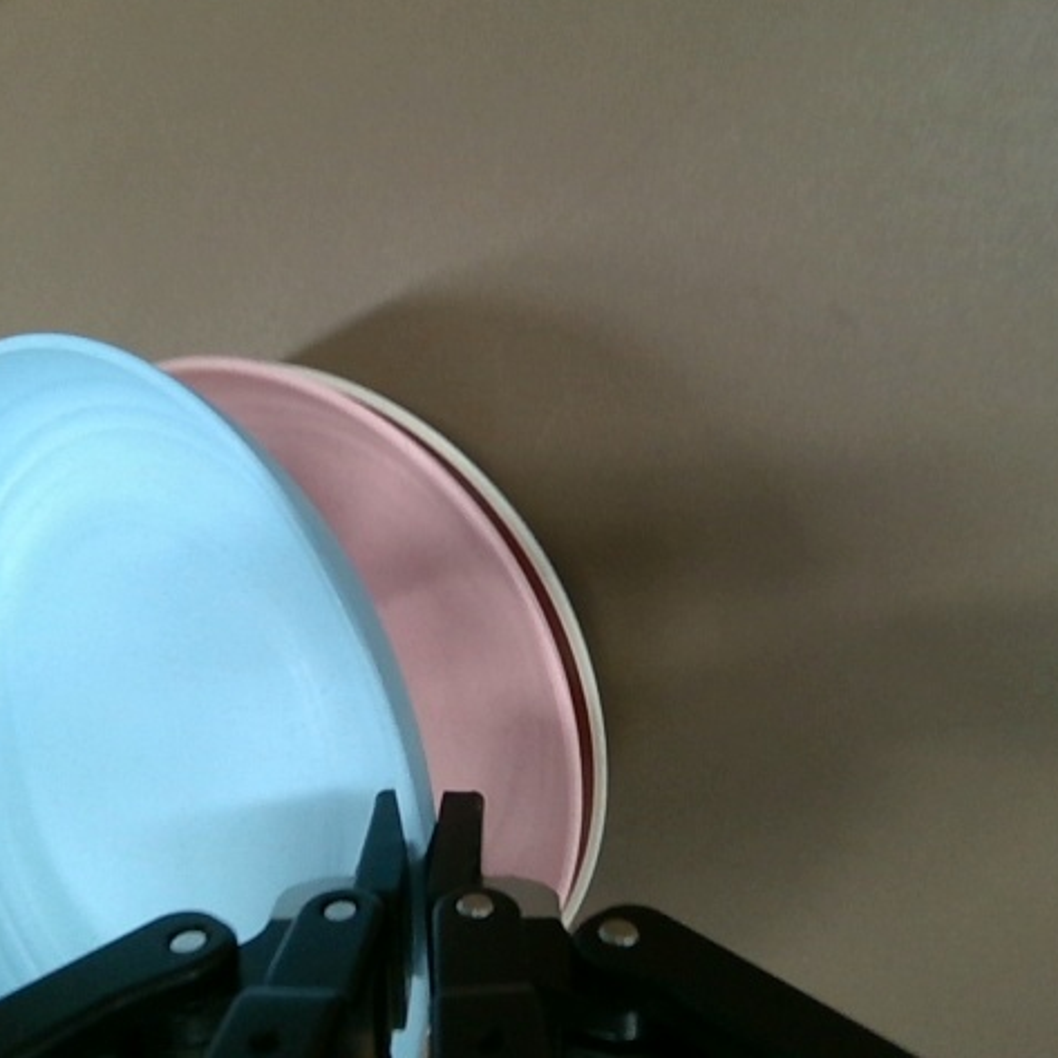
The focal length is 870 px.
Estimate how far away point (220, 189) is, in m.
0.26
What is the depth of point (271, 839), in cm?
18.6
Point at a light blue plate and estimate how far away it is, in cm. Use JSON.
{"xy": [126, 712], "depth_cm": 20.0}
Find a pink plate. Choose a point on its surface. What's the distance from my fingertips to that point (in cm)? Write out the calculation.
Where the fingertips would meet: pixel (429, 839), depth ≈ 16.4 cm
Pink plate: pixel (464, 587), depth ≈ 21.0 cm
Ahead = object depth − fingertip depth = 21.0 − 16.4 = 4.6 cm
Right of the fingertips ≈ 0.5 cm
Down from the fingertips ≈ -4.5 cm
Straight-line distance = √(ahead² + right² + down²) = √(4.6² + 0.5² + (-4.5)²) = 6.5 cm
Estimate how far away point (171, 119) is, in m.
0.26
